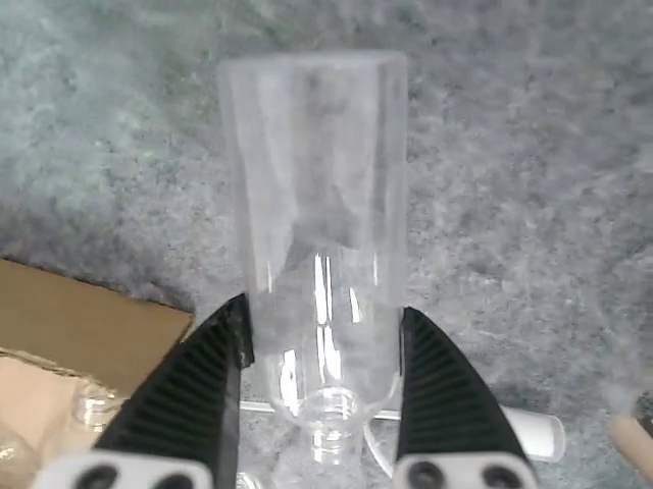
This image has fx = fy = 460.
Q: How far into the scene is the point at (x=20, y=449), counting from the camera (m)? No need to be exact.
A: Around 0.23 m
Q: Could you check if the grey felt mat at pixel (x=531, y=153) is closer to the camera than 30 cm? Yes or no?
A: Yes
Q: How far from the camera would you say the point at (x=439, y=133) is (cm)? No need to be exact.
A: Around 15 cm
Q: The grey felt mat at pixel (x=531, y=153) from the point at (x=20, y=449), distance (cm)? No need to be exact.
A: Around 27 cm
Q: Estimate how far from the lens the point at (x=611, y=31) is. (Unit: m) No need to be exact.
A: Around 0.14 m
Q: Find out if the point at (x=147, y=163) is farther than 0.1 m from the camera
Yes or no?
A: Yes
